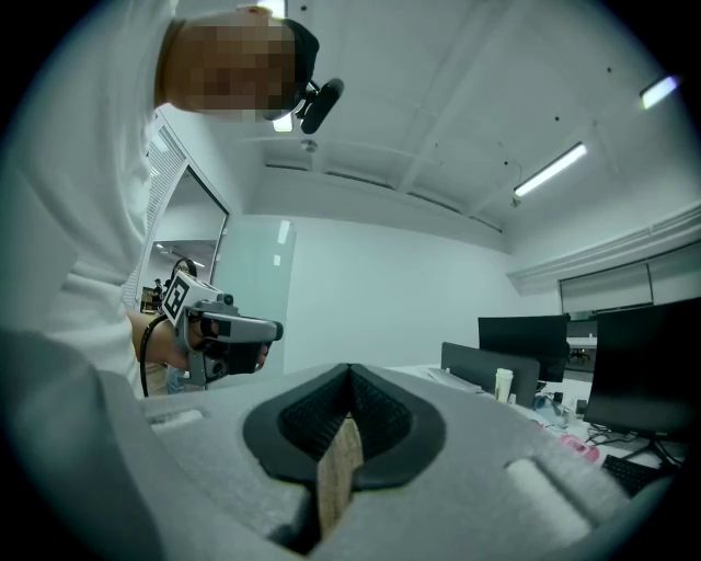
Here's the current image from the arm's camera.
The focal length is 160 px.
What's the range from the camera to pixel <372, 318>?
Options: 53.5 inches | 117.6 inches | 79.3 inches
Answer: 79.3 inches
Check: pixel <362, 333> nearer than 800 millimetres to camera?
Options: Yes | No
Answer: No
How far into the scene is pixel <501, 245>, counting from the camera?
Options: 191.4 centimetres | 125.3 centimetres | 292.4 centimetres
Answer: 292.4 centimetres
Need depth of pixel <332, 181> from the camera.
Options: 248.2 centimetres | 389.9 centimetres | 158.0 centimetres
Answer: 248.2 centimetres
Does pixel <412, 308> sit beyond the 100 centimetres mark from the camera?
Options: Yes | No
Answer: Yes
